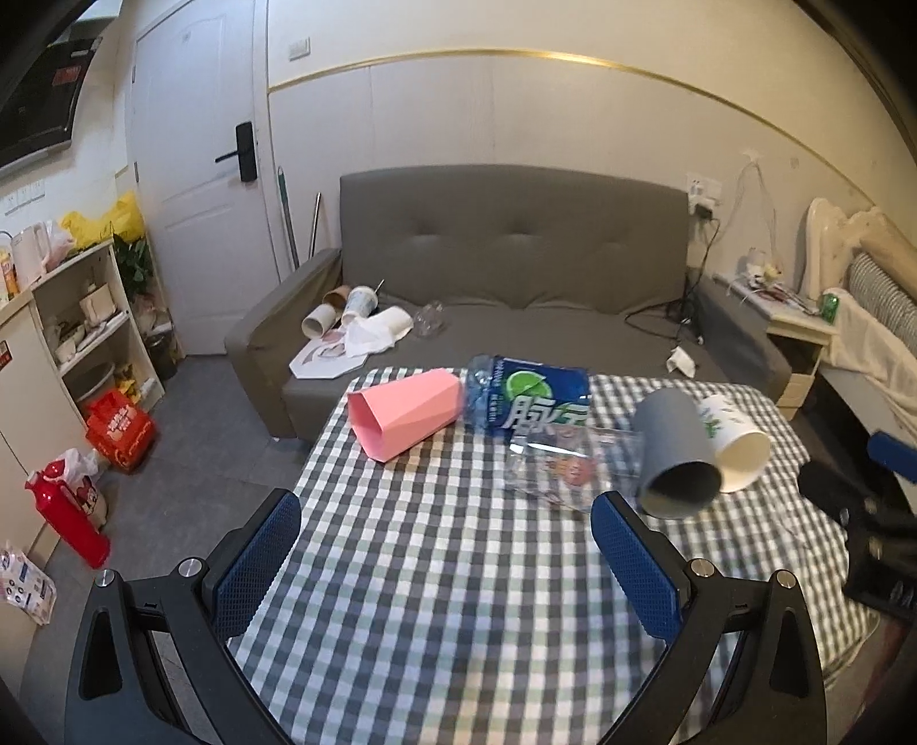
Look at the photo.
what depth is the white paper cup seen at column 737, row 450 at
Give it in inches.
9.5 inches
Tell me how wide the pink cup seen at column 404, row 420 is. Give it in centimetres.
5.7 centimetres
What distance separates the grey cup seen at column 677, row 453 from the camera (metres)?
0.209 metres
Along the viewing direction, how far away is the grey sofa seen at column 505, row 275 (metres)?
1.008 metres
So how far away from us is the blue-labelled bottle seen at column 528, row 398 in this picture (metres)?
0.282 metres
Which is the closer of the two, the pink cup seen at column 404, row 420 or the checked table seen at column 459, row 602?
The checked table
